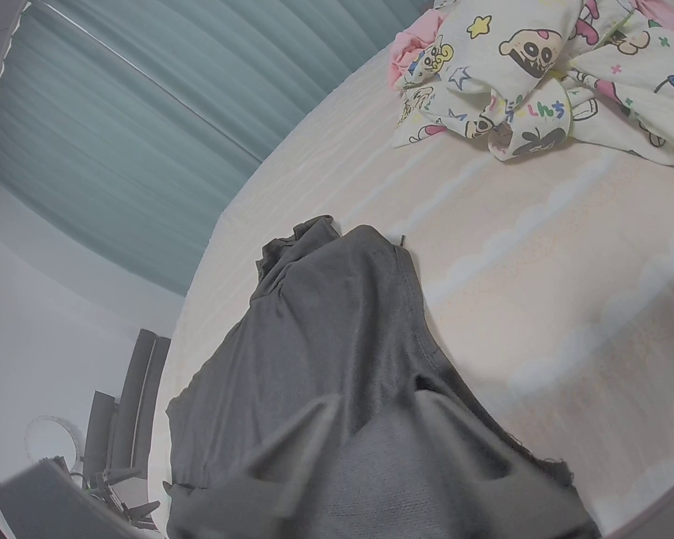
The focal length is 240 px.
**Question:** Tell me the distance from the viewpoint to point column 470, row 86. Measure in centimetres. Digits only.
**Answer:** 13.0

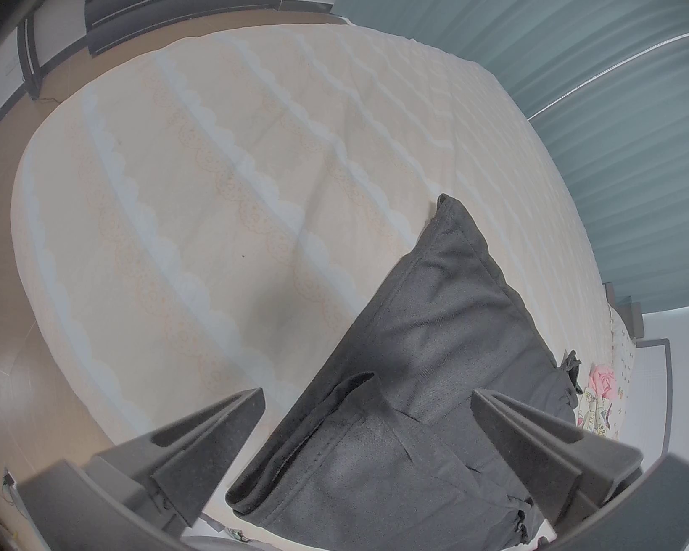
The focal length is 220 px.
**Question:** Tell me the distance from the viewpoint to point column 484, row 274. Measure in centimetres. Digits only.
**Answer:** 19.7

